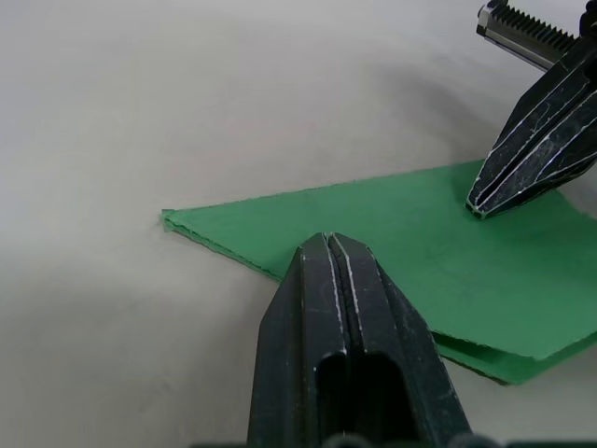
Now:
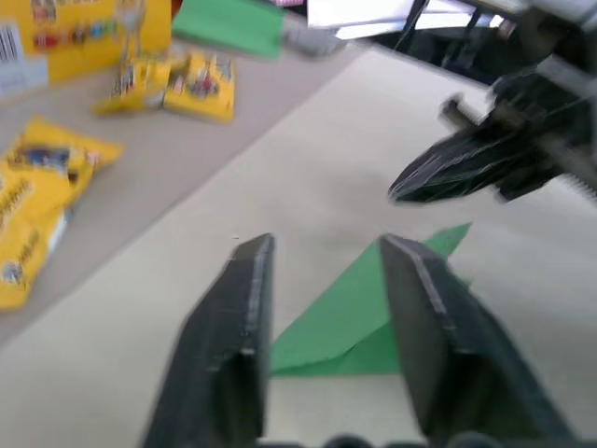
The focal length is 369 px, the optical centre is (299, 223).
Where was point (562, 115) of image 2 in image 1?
out of view
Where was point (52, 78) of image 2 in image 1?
out of view
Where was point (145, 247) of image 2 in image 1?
out of view
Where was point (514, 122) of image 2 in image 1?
moved
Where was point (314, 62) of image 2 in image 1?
out of view
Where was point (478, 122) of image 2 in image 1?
moved
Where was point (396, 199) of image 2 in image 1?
moved
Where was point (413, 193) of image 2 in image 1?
moved
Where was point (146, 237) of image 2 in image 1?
out of view
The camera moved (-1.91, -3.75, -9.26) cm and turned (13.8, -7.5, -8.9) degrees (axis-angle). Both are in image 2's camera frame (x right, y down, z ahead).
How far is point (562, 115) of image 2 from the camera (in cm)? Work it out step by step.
Same point in image 1: out of view, so can't triangulate
Depth by eye ~ 16.7 cm
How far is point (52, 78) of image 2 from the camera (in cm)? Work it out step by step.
Same point in image 1: out of view, so can't triangulate
Depth by eye ~ 31.9 cm
